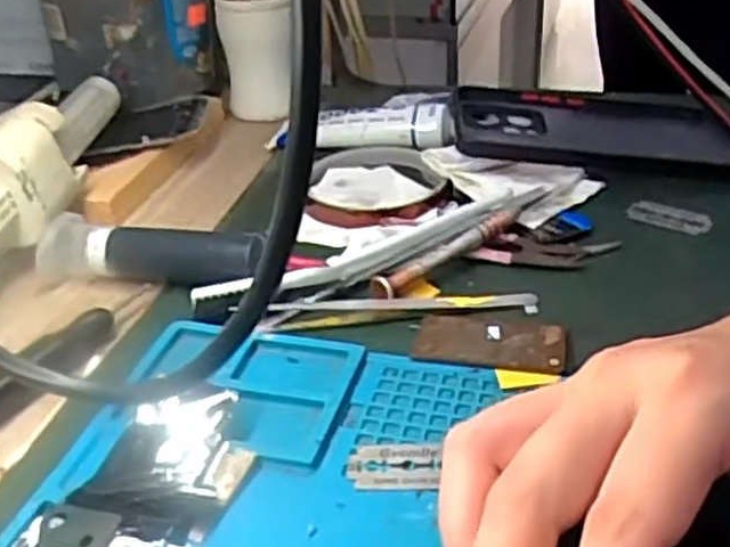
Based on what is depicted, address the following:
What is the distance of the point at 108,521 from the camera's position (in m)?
0.28

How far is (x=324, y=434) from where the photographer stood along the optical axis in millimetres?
316

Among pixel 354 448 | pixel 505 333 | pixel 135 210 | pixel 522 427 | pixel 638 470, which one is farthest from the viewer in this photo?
pixel 135 210

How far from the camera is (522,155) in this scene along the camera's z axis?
470mm

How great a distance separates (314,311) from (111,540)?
137 millimetres

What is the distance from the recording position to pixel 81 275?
42.7 centimetres

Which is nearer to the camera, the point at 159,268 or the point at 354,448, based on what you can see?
the point at 354,448

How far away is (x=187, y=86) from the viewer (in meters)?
0.58

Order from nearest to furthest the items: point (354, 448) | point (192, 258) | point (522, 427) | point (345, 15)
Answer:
point (522, 427) < point (354, 448) < point (192, 258) < point (345, 15)

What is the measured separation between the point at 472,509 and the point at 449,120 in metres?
0.32

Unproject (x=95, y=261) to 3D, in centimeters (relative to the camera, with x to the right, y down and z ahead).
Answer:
(-12.8, -0.6, 41.4)

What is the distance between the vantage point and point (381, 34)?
115.1cm

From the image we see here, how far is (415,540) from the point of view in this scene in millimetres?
278

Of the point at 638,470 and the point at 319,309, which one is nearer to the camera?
the point at 638,470

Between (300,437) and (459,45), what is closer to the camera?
(300,437)

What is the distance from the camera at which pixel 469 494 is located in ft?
0.76

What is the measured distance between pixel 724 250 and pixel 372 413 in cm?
19.9

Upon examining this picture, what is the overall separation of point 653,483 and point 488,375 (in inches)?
5.45

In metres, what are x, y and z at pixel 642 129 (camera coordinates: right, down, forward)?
(0.165, -0.086, 0.518)

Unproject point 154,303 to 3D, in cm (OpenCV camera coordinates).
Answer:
(-9.7, 1.4, 40.4)

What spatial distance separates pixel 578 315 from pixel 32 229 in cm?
25.7

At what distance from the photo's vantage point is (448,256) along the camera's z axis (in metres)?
0.41

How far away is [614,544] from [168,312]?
24.5cm
